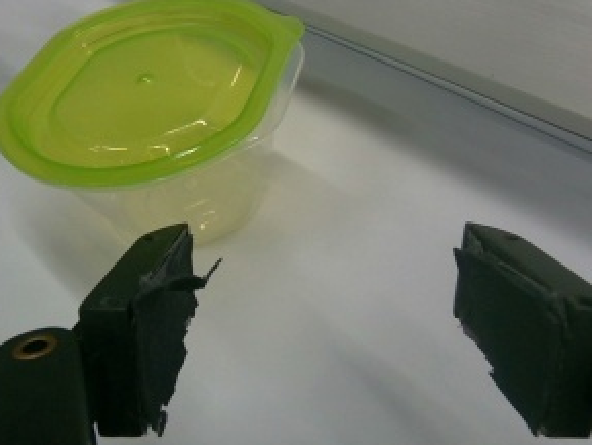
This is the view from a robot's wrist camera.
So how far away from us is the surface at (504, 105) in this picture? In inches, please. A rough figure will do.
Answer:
About 8 inches.
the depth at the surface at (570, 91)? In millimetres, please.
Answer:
Approximately 193 millimetres.
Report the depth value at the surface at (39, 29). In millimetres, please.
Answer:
The surface at (39, 29) sits about 310 millimetres away.
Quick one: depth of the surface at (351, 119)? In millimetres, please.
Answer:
It's 222 millimetres away.
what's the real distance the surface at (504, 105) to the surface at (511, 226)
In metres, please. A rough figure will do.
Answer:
About 0.06 metres.
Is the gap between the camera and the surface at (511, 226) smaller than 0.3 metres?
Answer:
Yes.
